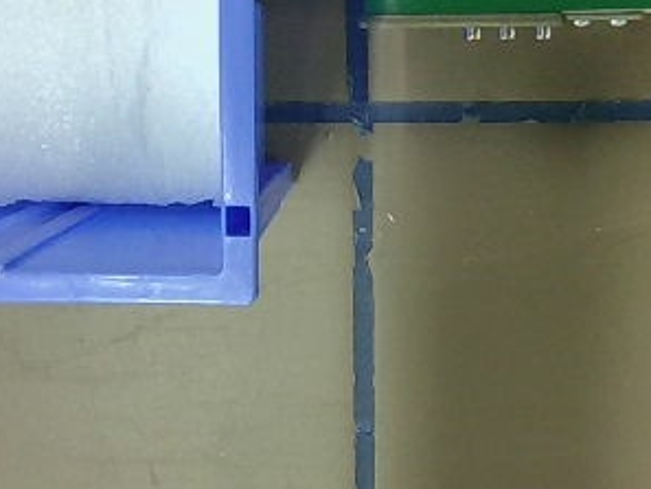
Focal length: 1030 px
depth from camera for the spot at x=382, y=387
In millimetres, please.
515
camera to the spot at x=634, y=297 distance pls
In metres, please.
0.498
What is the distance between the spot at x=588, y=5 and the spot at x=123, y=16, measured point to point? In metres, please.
0.199
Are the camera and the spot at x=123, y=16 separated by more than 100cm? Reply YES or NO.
NO
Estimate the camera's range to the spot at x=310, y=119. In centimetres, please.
48.6
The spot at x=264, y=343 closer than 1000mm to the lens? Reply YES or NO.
YES
